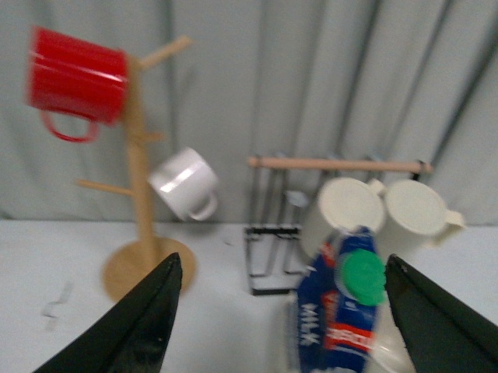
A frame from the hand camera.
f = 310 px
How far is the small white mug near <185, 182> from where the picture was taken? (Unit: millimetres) 364 mm
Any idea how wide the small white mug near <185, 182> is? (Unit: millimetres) 69 mm
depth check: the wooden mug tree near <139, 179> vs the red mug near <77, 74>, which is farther The wooden mug tree
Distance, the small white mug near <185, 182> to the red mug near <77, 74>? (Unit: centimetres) 15.7 cm
